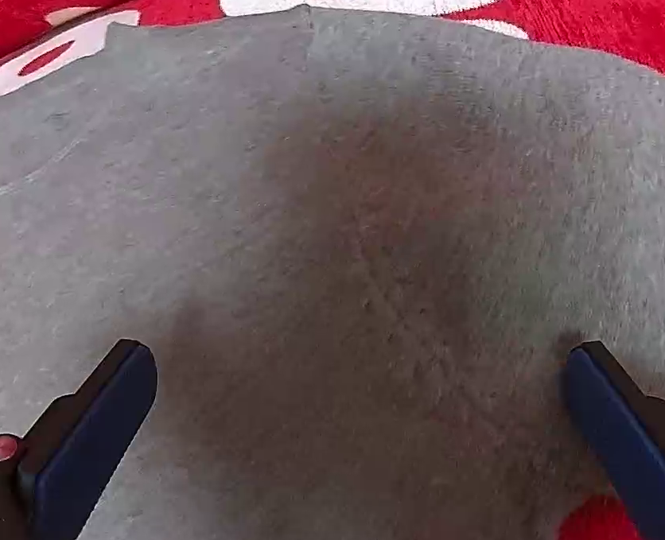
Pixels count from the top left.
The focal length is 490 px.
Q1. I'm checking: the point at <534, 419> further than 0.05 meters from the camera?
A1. Yep.

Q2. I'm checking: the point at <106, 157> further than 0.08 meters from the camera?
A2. Yep.

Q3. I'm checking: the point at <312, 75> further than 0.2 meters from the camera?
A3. Nope.

